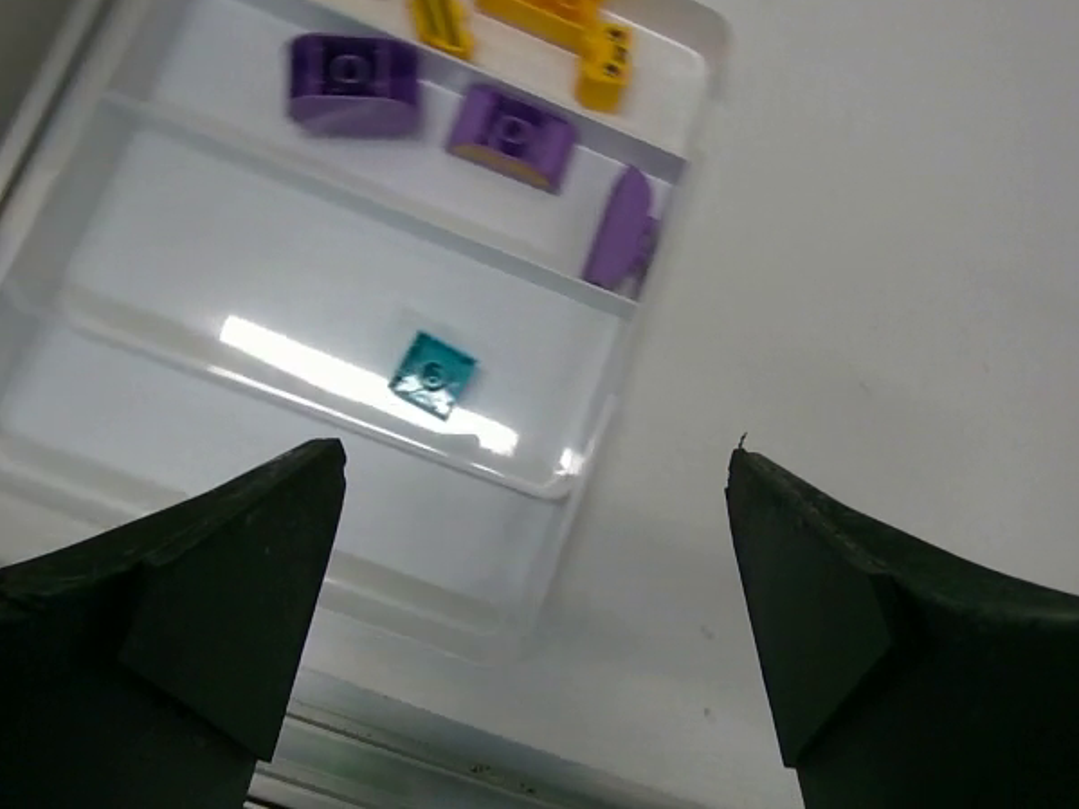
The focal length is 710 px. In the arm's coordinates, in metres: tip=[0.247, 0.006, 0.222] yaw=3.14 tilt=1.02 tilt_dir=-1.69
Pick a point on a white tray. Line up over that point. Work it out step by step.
White tray: pixel (213, 278)
Spot straight below the gripper: (475, 466)
Offset right in the image ≈ -0.129 m
Offset up in the image ≈ 0.090 m
Image right, in the arm's axes = (cos(yaw), sin(yaw)) = (cos(3.14), sin(3.14)) = (-1.000, 0.002)
Image up, in the arm's axes = (-sin(yaw), cos(yaw)) = (-0.002, -1.000)
Move = offset right × image right + offset up × image up = -0.129 × (-1.000, 0.002) + 0.090 × (-0.002, -1.000) = (0.129, -0.090) m
Goal = tip + move = (0.247, 0.006) + (0.129, -0.090) = (0.376, -0.084) m
Length of the move = √(0.129² + (-0.090)²) = 0.157 m
Lined up before moving (within 0.02 m)? 0.157 ≥ 0.02, so no
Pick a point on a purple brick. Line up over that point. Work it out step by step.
Purple brick: pixel (353, 87)
Spot straight below the gripper: (475, 466)
Offset right in the image ≈ -0.062 m
Offset up in the image ≈ 0.172 m
Image right, in the arm's axes = (cos(yaw), sin(yaw)) = (cos(3.14), sin(3.14)) = (-1.000, 0.002)
Image up, in the arm's axes = (-sin(yaw), cos(yaw)) = (-0.002, -1.000)
Move = offset right × image right + offset up × image up = -0.062 × (-1.000, 0.002) + 0.172 × (-0.002, -1.000) = (0.062, -0.172) m
Goal = tip + move = (0.247, 0.006) + (0.062, -0.172) = (0.309, -0.166) m
Length of the move = √(0.062² + (-0.172)²) = 0.183 m
Lined up before moving (within 0.02 m)? 0.183 ≥ 0.02, so no
